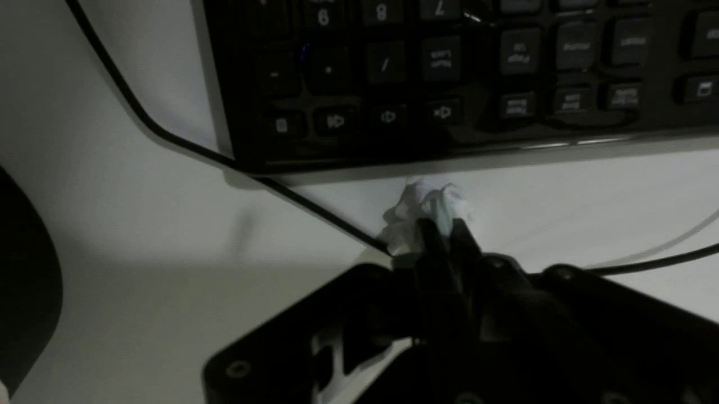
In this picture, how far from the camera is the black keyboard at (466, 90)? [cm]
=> 14.5 cm.
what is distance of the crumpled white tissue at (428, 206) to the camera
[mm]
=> 176 mm or so.
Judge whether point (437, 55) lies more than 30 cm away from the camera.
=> No
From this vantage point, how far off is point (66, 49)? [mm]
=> Estimated at 158 mm.
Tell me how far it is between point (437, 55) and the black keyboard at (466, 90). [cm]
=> Just about 1.6 cm.
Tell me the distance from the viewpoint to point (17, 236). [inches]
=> The camera is 6.8 in from point (17, 236).
